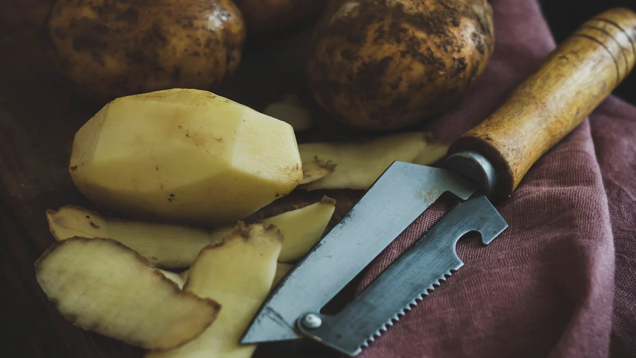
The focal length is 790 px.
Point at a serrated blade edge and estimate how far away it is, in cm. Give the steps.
Location: (407, 279)
Edge pixels: (325, 344), (493, 206)
Size in the image = √((493 − 325)² + (344 − 206)²) = 217 px
Actual size ≈ 7.7 cm
Depth = focal length × actual size ÷ size in the image = 790 × 7.7 ÷ 217 = 28.0 cm
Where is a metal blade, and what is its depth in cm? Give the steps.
Location: (353, 246)
Edge pixels: (241, 341), (445, 169)
Size in the image = √((445 − 241)² + (341 − 169)²) = 267 px
Actual size ≈ 9.9 cm
Depth = focal length × actual size ÷ size in the image = 790 × 9.9 ÷ 267 = 29.3 cm
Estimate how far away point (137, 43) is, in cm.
32.6
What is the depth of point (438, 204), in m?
0.317
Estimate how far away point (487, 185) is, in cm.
31.1
